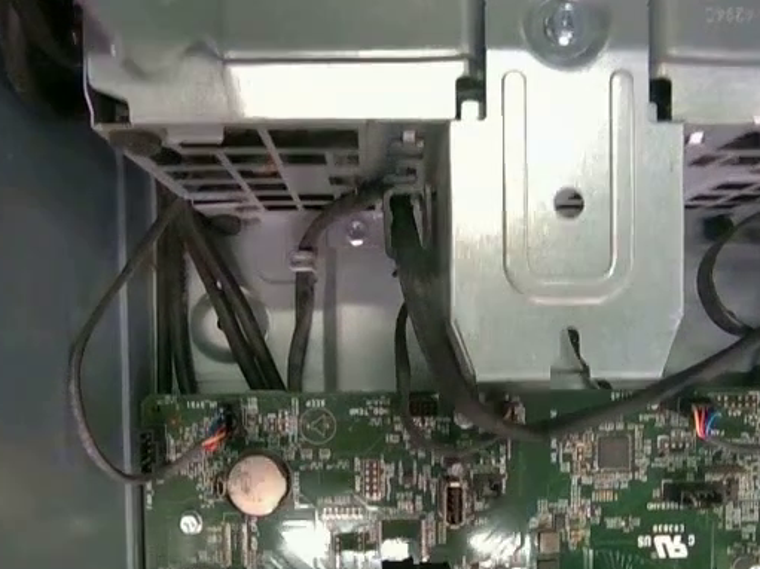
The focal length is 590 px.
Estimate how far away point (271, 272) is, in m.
0.219
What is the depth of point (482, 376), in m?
0.121
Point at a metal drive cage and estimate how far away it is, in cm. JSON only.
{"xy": [561, 189], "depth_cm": 12.0}
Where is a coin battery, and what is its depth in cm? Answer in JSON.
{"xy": [258, 483], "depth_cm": 19.8}
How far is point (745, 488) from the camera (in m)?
0.209
